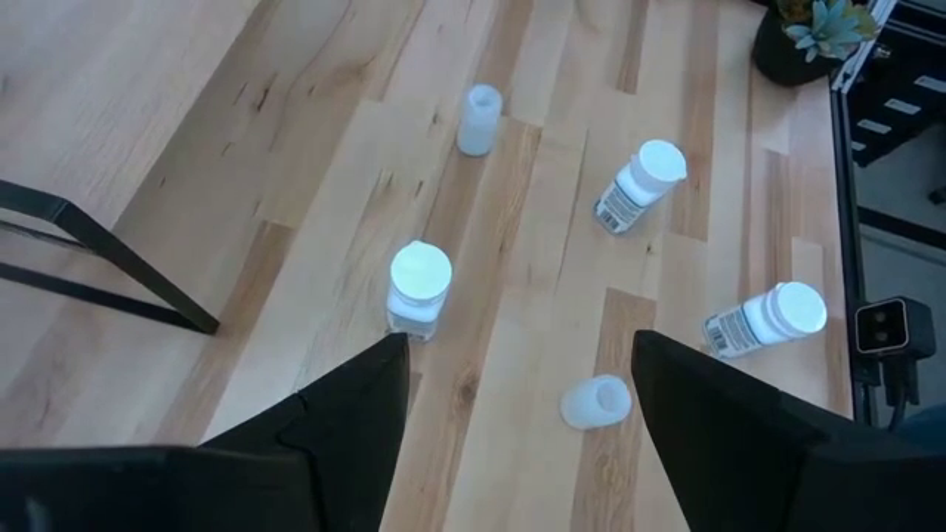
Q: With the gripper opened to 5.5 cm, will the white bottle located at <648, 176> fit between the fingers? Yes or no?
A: yes
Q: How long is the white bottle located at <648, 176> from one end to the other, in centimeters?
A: approximately 8.7 cm
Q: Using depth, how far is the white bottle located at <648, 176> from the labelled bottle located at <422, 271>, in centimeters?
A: approximately 19.3 cm
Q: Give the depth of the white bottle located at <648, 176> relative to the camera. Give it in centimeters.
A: approximately 36.8 cm
